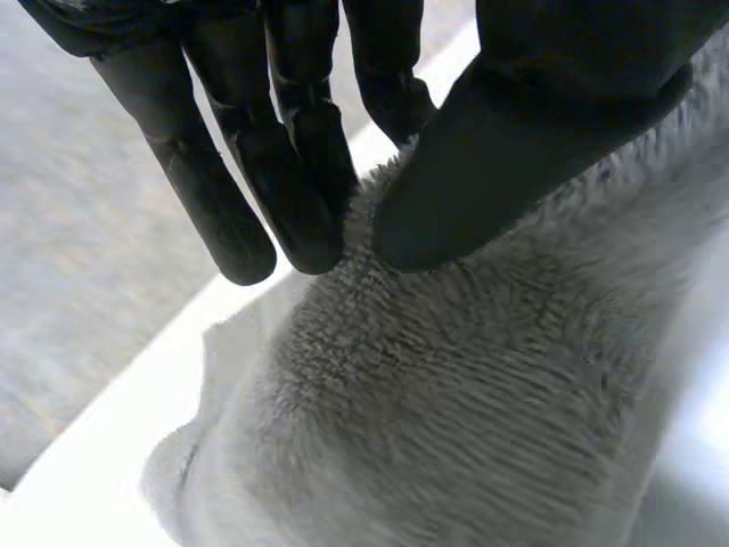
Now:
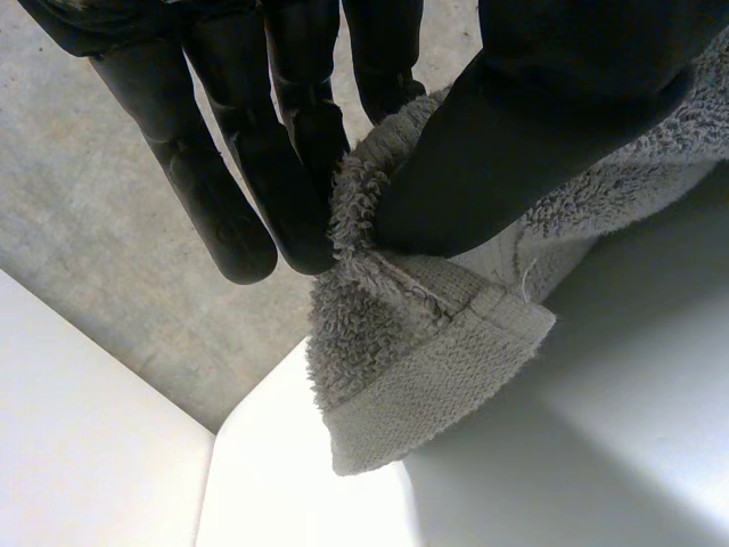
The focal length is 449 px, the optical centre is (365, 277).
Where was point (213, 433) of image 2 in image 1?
[7, 490]
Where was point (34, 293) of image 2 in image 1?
out of view
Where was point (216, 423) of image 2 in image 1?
[12, 477]
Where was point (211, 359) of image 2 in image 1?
[4, 403]
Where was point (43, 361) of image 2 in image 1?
out of view
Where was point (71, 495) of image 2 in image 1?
out of view
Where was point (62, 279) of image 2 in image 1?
out of view
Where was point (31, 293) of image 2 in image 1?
out of view
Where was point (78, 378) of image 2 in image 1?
out of view
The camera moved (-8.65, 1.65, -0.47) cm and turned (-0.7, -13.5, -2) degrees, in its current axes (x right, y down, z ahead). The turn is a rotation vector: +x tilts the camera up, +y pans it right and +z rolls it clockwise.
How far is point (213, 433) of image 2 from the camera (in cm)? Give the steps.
Same point in image 1: (7, 490)
Lens distortion: small
With the camera's turn undone = (7, 490) rotated by (0.7, 13.5, 2) degrees = (151, 445)
Shift in x = 151 − 213 = -62 px
Pixels from centre = 151 − 365 = -214 px
Depth = (focal length × move right − pixels from centre × move ahead) / shift = (449 × (-8.65) − (-214) × (-0.47)) / (-62) = (-3883.85 − 100.58) / (-62) = -3984.43 / (-62) = 64.3 cm
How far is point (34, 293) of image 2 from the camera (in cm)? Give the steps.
Same point in image 1: out of view, so can't triangulate
Estimated depth ≈ 56.8 cm
